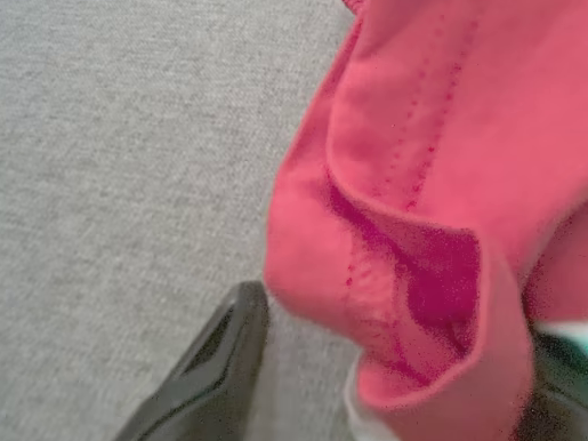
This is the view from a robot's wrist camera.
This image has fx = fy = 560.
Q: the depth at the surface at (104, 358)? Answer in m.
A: 0.106 metres or so.
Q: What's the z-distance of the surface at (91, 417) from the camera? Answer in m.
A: 0.099 metres or so.
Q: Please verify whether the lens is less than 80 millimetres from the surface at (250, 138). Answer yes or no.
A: no
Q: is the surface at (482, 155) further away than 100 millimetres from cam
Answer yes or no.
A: no
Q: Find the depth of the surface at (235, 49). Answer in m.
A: Its depth is about 0.170 metres.
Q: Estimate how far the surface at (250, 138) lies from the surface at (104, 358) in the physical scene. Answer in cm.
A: roughly 6.1 centimetres
